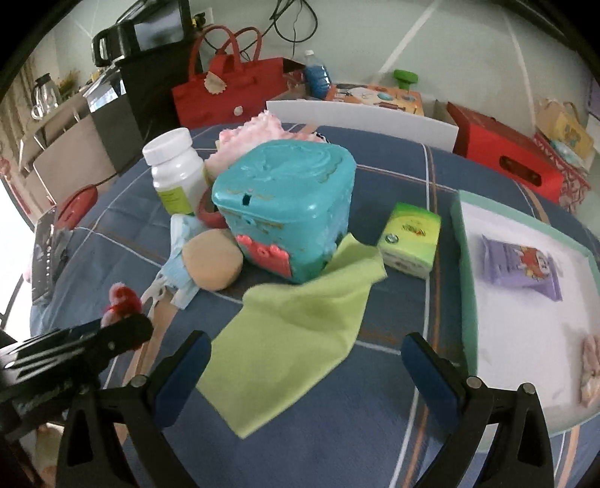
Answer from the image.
Judging by depth only, is the surface at <167, 264> nearer to the viewer than the surface at <277, 91>? (yes/no) Yes.
Judging by depth only, is the surface at <293, 85> nearer to the viewer than the surface at <263, 67>? (yes/no) No.
Judging by depth only, is the surface at <137, 354> nearer to the viewer than the surface at <284, 408>? (yes/no) No.
Report the depth value at the surface at <132, 152>. A rough figure will do. About 513 mm.
